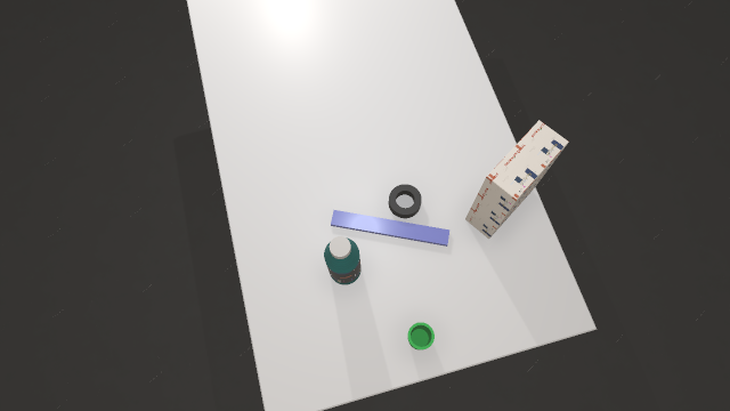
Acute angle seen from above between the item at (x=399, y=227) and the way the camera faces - 76 degrees
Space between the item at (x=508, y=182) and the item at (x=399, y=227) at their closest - 3.5cm
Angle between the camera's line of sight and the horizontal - 69 degrees
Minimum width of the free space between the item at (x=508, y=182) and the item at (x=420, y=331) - 18.2cm
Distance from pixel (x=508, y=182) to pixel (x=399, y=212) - 21.3cm
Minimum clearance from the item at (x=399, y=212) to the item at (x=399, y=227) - 0.9cm
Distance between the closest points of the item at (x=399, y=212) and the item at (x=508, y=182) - 7.8cm
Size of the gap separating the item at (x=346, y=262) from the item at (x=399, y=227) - 4.3cm
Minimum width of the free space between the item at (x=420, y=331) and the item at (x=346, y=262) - 11.6cm
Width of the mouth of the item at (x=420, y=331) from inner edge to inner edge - 3.2cm
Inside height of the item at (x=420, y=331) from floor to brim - 2.8cm
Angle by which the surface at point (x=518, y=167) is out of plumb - 90 degrees
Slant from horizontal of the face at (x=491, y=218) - 90 degrees
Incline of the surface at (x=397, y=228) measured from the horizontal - 1 degree
